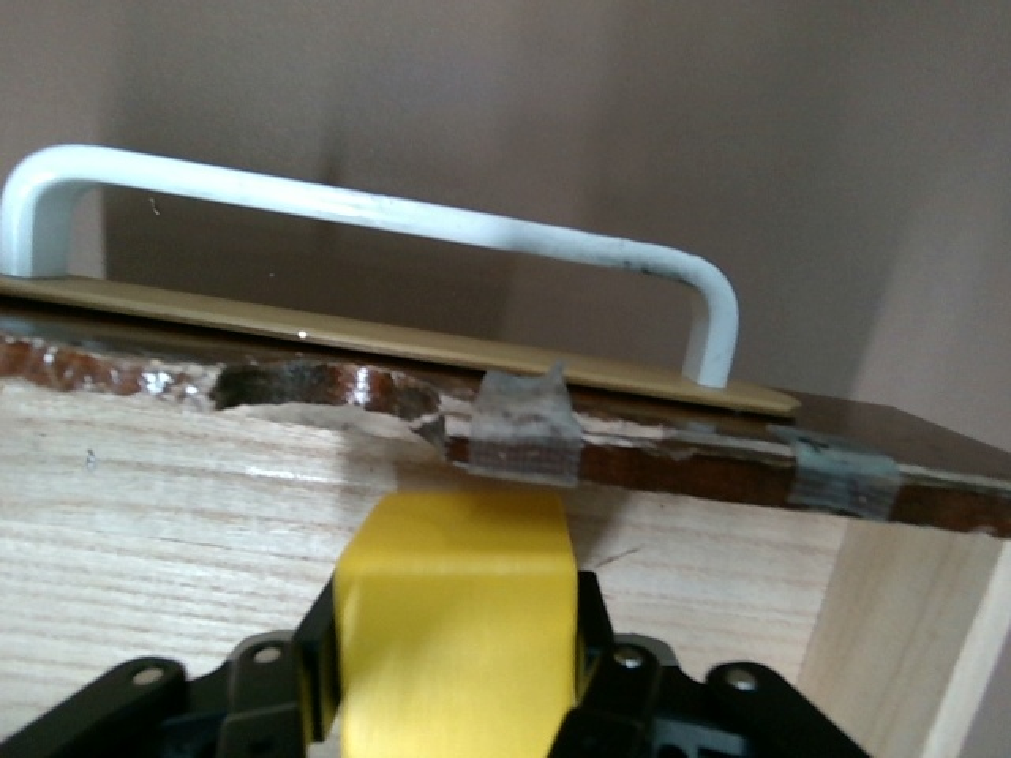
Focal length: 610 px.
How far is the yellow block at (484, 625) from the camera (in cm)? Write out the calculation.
Real span ≈ 4.9 cm
Endpoints: (338, 625), (574, 625)
Span in pixels = 574 - 338 = 236 px
Distance = focal length × real span / span in pixels = 610 × 4.9 / 236 = 12.7 cm
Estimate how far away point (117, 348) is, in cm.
11.1
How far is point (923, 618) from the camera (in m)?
0.160
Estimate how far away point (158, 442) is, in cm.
17.5
